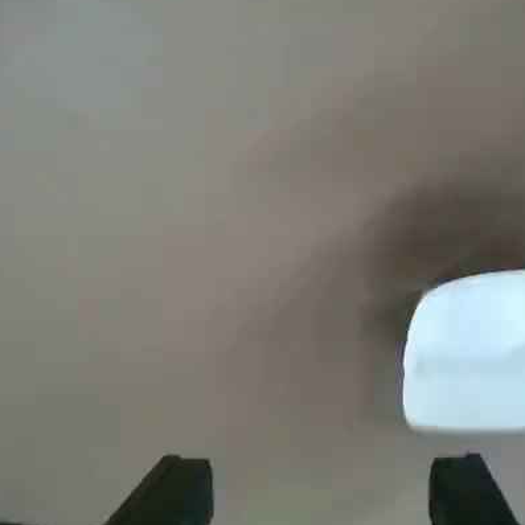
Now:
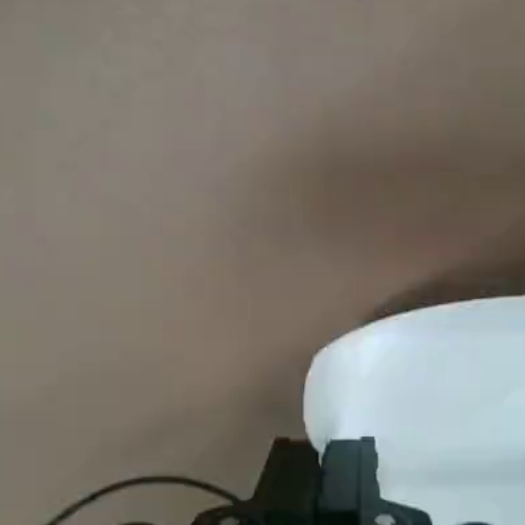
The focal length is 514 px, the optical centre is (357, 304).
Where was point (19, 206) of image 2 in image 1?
[256, 228]
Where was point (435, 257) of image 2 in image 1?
[470, 251]
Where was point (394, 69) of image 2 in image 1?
[457, 161]
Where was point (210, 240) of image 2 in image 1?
[356, 244]
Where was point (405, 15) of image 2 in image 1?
[463, 137]
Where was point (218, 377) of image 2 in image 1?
[350, 319]
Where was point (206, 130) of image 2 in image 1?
[361, 189]
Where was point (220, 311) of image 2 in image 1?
[355, 282]
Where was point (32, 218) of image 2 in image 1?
[262, 234]
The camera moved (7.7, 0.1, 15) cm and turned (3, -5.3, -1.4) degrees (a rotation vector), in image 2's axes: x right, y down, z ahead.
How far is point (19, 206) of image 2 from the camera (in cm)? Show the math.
In image 1: (256, 228)
Lens distortion: small
Corrected for the turn = (256, 228) rotated by (-3, 5.3, 1.4) degrees = (307, 254)
Shift in x = 307 − 19 = 288 px
Pixels from centre = 307 − 357 = -50 px
Depth = (focal length × move right − pixels from centre × move ahead) ÷ shift = (514 × 7.7 − (-50) × 15) ÷ 288 = (3957.8 − (-750)) ÷ 288 = 4707.8 ÷ 288 = 16.3 cm
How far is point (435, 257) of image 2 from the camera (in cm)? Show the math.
In image 1: (470, 251)
Lens distortion: small
Corrected for the turn = (470, 251) rotated by (-3, 5.3, 1.4) degrees = (521, 281)
Shift in x = 521 − 435 = 86 px
Pixels from centre = 521 − 357 = 164 px
Depth = (focal length × move right − pixels from centre × move ahead) ÷ shift = (514 × 7.7 − 164 × 15) ÷ 86 = (3957.8 − 2460) ÷ 86 = 1497.8 ÷ 86 = 17.4 cm
